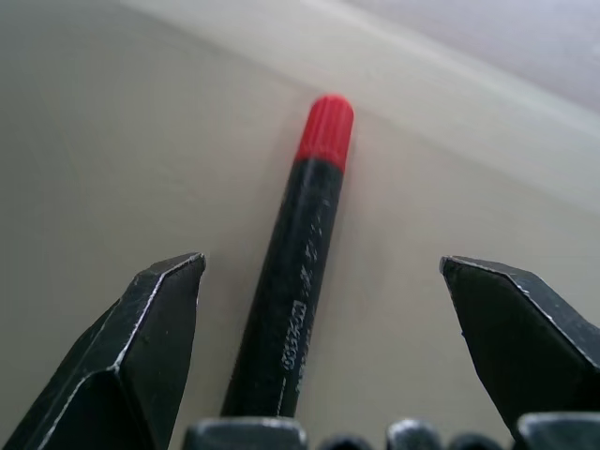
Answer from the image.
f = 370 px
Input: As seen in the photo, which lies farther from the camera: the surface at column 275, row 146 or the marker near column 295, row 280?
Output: surface at column 275, row 146
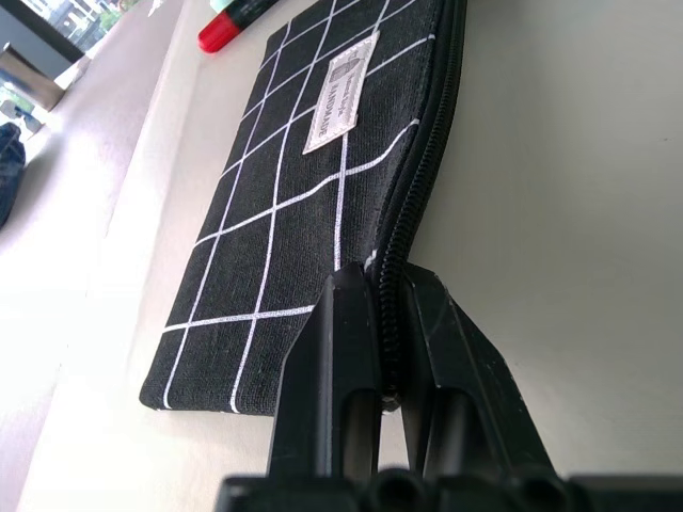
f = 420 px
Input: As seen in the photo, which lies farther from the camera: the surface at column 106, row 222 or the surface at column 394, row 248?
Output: surface at column 106, row 222
